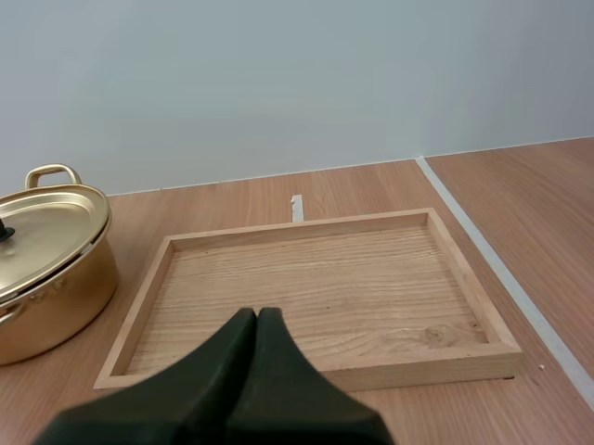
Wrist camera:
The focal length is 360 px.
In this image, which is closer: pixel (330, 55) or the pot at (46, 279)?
The pot at (46, 279)

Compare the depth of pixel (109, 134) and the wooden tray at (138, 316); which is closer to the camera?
The wooden tray at (138, 316)

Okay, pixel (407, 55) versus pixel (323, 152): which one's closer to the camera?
Pixel (407, 55)

